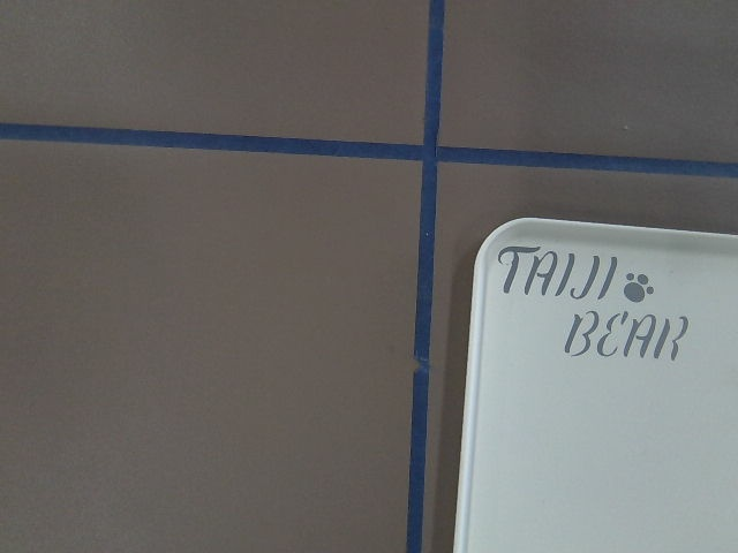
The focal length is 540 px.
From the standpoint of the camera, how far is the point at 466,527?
34.2cm

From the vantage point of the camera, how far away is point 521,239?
1.130 ft

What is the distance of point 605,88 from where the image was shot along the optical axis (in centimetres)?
35.0

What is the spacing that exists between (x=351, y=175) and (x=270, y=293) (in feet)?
0.299

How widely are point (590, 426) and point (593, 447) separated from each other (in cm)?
1.4

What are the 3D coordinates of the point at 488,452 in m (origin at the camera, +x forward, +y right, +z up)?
(0.344, 0.076, -0.111)

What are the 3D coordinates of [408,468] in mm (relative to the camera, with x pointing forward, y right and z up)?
(346, 25, -122)

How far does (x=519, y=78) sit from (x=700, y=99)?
122mm

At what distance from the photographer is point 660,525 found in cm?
35.0

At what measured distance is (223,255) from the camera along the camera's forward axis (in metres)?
0.340

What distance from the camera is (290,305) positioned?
342 mm

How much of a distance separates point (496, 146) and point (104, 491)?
1.091ft

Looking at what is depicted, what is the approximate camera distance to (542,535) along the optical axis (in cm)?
34.6

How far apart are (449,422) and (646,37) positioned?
28.4 centimetres

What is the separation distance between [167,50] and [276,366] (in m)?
0.212

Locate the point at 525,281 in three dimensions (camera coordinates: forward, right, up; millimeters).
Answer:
(346, 100, -1)

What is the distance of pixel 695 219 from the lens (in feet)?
1.158

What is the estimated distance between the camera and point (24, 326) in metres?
0.335
